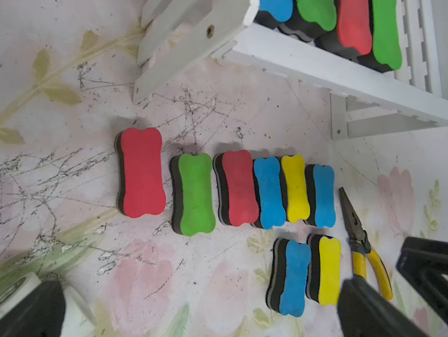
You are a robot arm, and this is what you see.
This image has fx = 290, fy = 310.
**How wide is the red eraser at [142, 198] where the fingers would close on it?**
0.035 m

